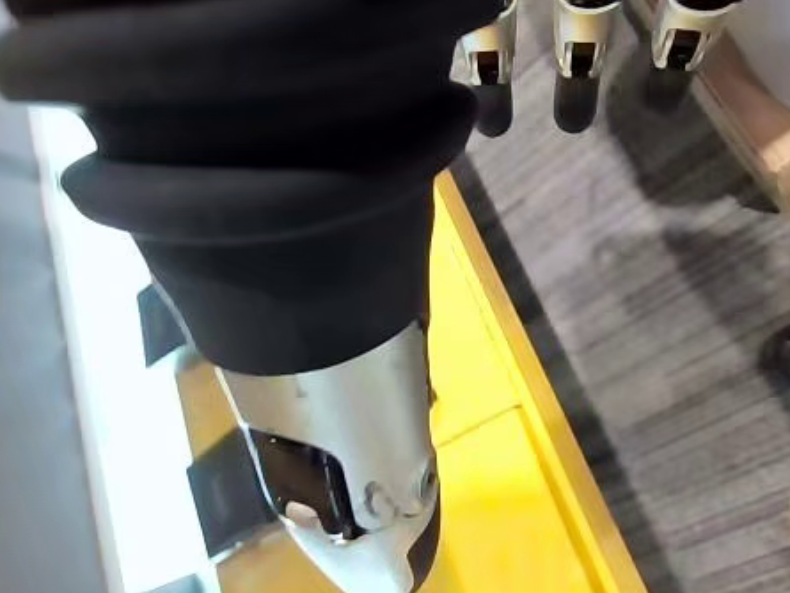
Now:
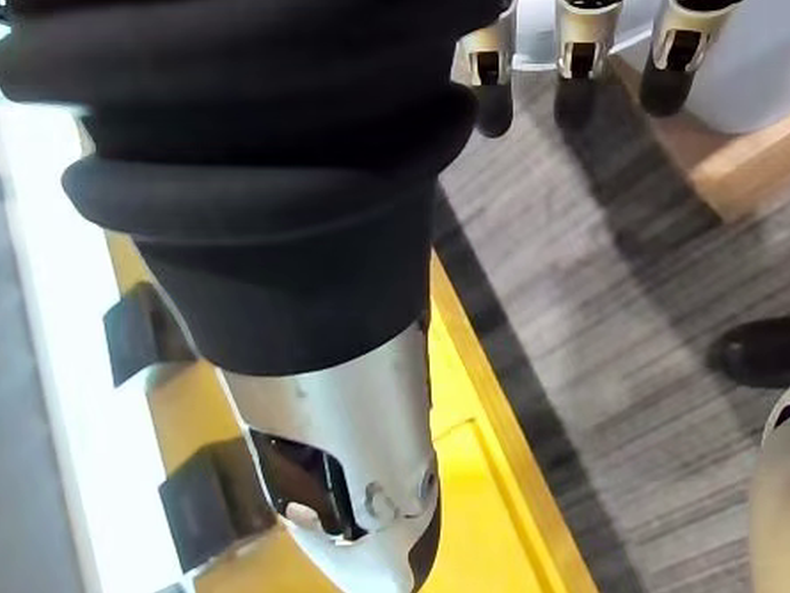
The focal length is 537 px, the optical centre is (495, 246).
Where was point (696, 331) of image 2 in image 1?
[747, 328]
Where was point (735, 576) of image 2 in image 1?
[783, 585]
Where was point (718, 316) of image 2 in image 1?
[771, 313]
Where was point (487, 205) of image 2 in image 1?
[527, 196]
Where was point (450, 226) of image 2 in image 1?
[488, 217]
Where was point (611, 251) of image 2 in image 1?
[657, 244]
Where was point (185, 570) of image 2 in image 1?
[210, 555]
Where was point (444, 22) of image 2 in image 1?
on the gripper
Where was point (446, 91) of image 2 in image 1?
on the gripper
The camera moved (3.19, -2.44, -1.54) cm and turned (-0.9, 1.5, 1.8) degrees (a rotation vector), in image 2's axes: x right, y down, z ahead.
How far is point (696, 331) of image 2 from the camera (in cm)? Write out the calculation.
In image 1: (747, 328)
Lens distortion: small
Without the rotation = (747, 328) rotated by (0.9, -1.5, -1.8) degrees = (732, 311)
Parallax in x = 732 − 696 = 36 px
Pixels from centre = 732 − 495 = 237 px
Depth = (focal length × move right − pixels from centre × move ahead) ÷ parallax = (537 × 3.19 − 237 × (-1.54)) ÷ 36 = (1713.03 − (-364.98)) ÷ 36 = 2078.01 ÷ 36 = 57.7 cm
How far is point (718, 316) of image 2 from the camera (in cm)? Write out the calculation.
In image 1: (771, 313)
Lens distortion: small
Without the rotation = (771, 313) rotated by (0.9, -1.5, -1.8) degrees = (755, 295)
Parallax in x = 755 − 718 = 37 px
Pixels from centre = 755 − 495 = 260 px
Depth = (focal length × move right − pixels from centre × move ahead) ÷ parallax = (537 × 3.19 − 260 × (-1.54)) ÷ 37 = (1713.03 − (-400.4)) ÷ 37 = 2113.43 ÷ 37 = 57.1 cm
